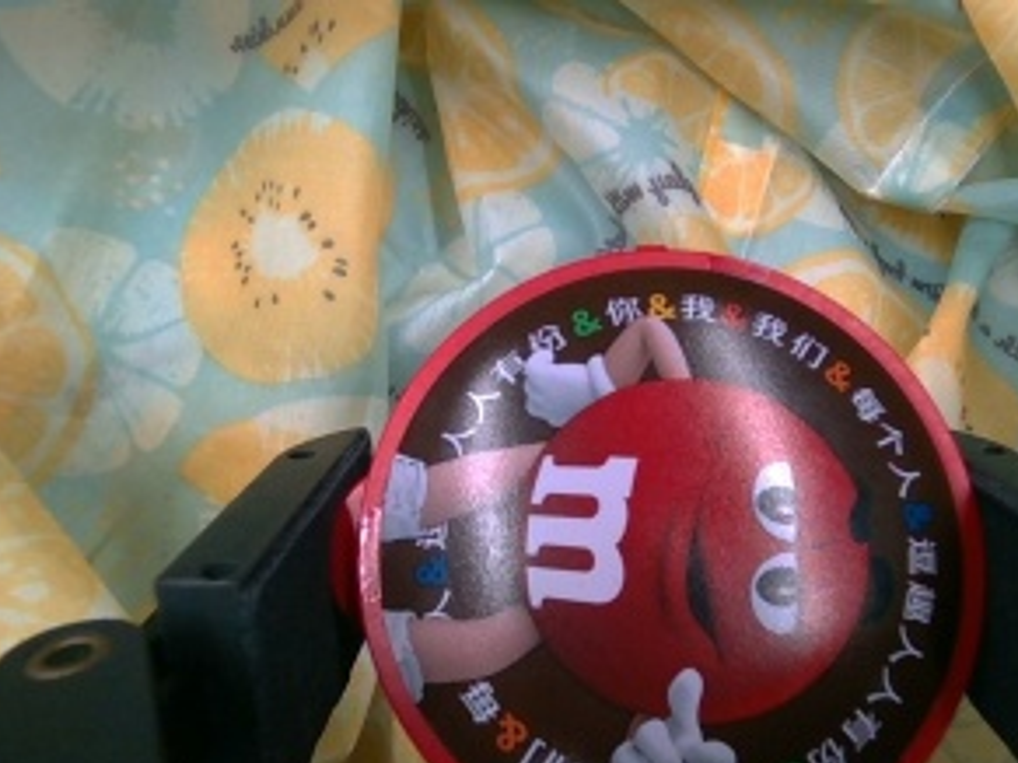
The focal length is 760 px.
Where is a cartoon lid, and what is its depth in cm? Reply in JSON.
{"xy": [673, 533], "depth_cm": 7.7}
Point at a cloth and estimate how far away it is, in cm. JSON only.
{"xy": [183, 201], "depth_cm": 14.0}
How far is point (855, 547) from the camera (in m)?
0.08
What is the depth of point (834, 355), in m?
0.08
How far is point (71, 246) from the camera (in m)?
0.13
